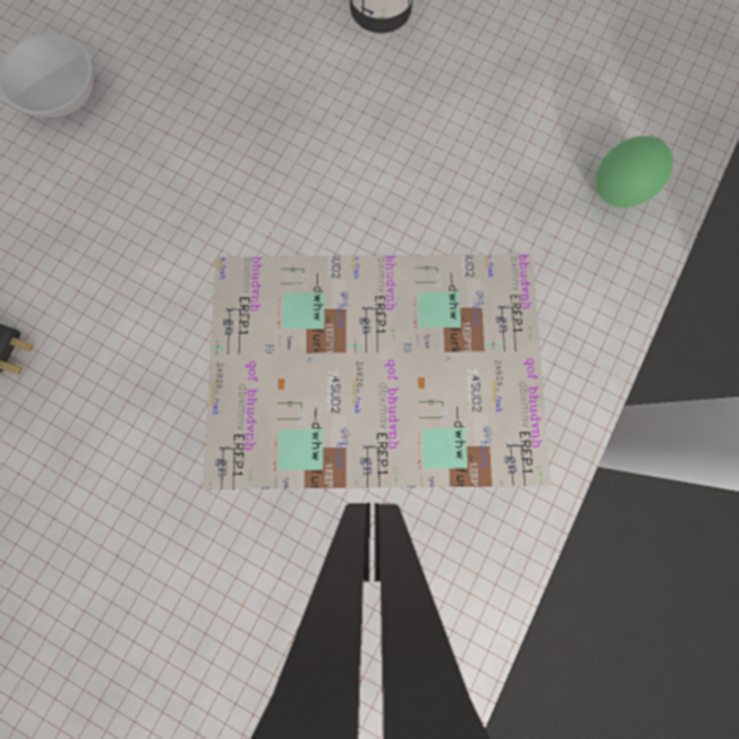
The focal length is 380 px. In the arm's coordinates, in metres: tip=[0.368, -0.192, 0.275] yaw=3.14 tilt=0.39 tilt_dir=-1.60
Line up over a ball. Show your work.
Ball: pixel (634, 172)
Spot straight below the gripper: (370, 455)
Gap right in the image ≈ 0.218 m
Gap up in the image ≈ 0.235 m
Image right, in the arm's axes = (cos(yaw), sin(yaw)) = (cos(3.14), sin(3.14)) = (-1.000, 0.002)
Image up, in the arm's axes = (-sin(yaw), cos(yaw)) = (-0.002, -1.000)
Move = gap right · image right + gap up · image up = 0.218 · (-1.000, 0.002) + 0.235 · (-0.002, -1.000) = (-0.218, -0.235) m
Target = tip + move = (0.368, -0.192) + (-0.218, -0.235) = (0.150, -0.427) m
Distance to move = √((-0.218)² + (-0.235)²) = 0.321 m
Lined up before the move (within 0.02 m)? 0.321 ≥ 0.02, so no
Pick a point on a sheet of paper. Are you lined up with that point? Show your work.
Sheet of paper: pixel (375, 374)
Spot straight below the gripper: (370, 455)
Gap right in the image ≈ 0.004 m
Gap up in the image ≈ 0.071 m
Image right, in the arm's axes = (cos(yaw), sin(yaw)) = (cos(3.14), sin(3.14)) = (-1.000, 0.002)
Image up, in the arm's axes = (-sin(yaw), cos(yaw)) = (-0.002, -1.000)
Move = gap right · image right + gap up · image up = 0.004 · (-1.000, 0.002) + 0.071 · (-0.002, -1.000) = (-0.004, -0.071) m
Target = tip + move = (0.368, -0.192) + (-0.004, -0.071) = (0.364, -0.263) m
Distance to move = √((-0.004)² + (-0.071)²) = 0.071 m
Lined up (within 0.02 m)? 0.071 ≥ 0.02, so no
